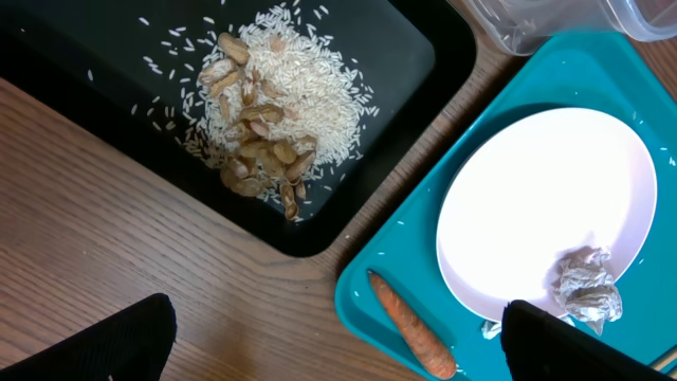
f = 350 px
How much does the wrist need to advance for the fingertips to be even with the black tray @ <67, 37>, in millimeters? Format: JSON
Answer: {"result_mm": 162}
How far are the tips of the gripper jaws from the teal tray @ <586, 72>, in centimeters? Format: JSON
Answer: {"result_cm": 27.8}
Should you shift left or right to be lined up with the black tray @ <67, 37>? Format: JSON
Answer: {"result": "left"}
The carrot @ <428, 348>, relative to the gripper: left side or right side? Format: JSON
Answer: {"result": "right"}
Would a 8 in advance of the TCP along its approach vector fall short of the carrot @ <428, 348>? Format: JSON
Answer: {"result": false}
